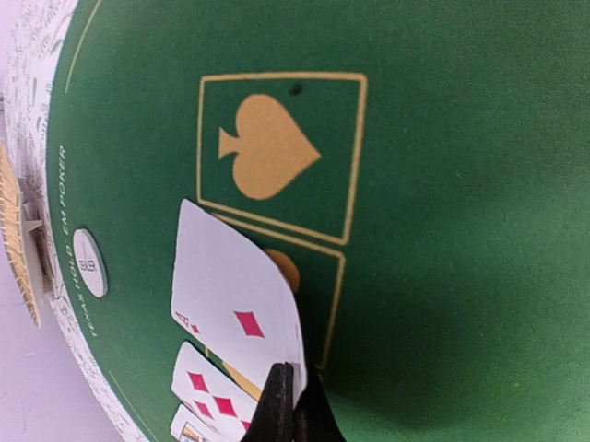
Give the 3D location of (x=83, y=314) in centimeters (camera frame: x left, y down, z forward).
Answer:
(18.5, 8.7, 22.7)

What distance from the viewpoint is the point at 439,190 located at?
0.212ft

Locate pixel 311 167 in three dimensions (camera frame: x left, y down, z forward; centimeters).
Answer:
(-0.5, -1.3, 8.0)

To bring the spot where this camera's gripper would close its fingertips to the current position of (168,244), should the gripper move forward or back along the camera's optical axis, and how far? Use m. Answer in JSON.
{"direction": "forward", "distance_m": 0.028}

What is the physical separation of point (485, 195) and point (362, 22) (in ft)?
0.160

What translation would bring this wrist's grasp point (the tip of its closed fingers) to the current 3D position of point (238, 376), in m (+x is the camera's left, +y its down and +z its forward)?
(0.023, 0.014, 0.023)

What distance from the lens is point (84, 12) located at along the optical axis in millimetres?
134

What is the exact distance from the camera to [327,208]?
0.080 meters

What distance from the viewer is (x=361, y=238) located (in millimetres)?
77

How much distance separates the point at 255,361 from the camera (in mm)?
108

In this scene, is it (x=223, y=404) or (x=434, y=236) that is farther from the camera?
(x=223, y=404)

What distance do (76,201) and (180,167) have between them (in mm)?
123

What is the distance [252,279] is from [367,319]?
0.038 m

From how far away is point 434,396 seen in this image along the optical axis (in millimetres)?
75

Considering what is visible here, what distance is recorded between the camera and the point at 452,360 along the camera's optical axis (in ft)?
0.230

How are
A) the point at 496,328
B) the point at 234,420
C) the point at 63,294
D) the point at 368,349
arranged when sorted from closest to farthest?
the point at 496,328 → the point at 368,349 → the point at 234,420 → the point at 63,294

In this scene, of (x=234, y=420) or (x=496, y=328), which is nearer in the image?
(x=496, y=328)

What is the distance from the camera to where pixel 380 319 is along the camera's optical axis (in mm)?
79

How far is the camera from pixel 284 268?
92mm

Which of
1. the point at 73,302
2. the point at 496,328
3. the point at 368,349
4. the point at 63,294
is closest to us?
the point at 496,328

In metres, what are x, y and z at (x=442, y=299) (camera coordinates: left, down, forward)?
(-0.037, 0.020, 0.069)

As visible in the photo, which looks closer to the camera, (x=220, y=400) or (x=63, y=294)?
(x=220, y=400)

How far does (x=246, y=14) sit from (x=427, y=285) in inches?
3.55

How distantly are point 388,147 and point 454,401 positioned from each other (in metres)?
0.073

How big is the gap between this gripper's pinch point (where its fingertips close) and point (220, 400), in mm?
56

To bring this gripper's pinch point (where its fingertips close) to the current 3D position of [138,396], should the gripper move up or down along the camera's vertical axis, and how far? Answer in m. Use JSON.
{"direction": "down", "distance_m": 0.093}

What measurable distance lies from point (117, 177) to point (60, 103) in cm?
10.2
